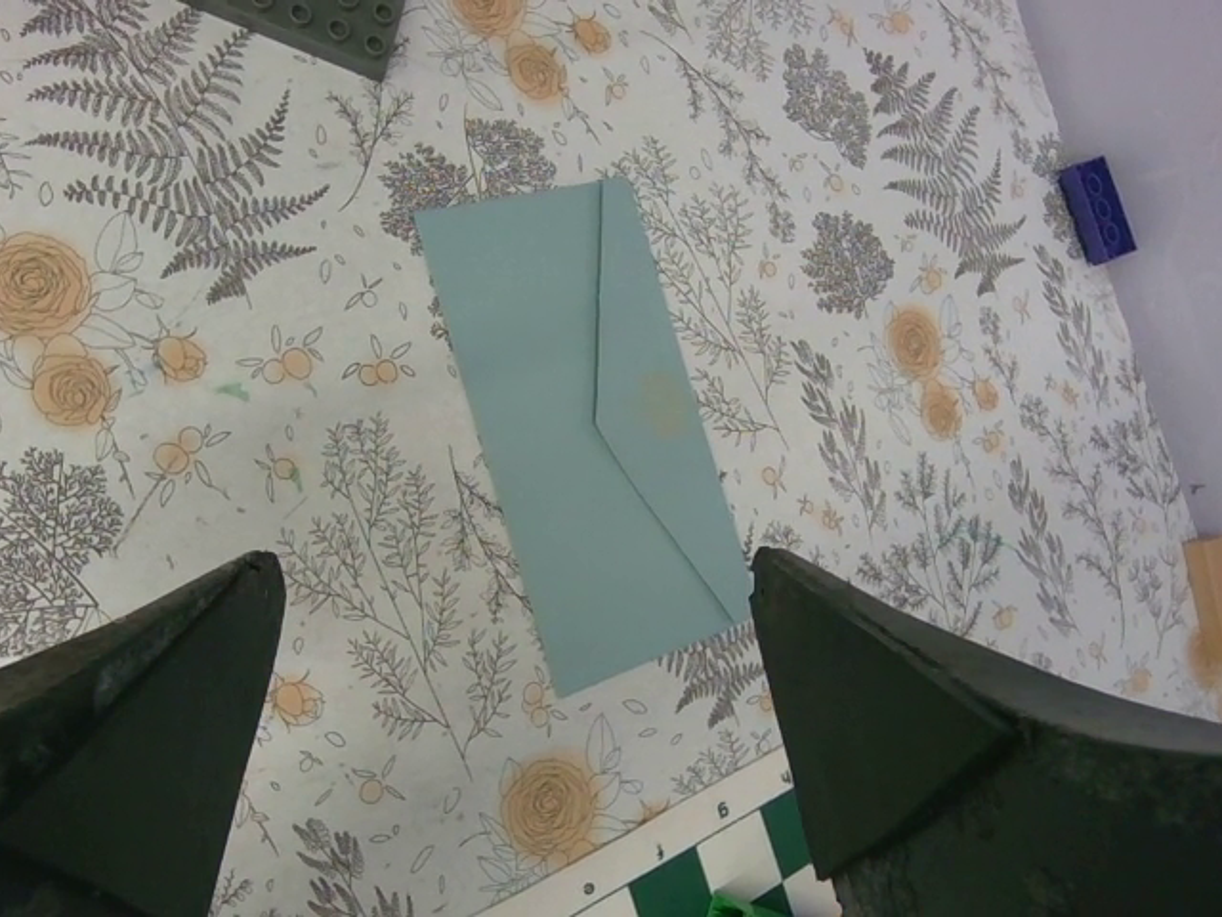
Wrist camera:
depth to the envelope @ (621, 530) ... 37.7 centimetres.
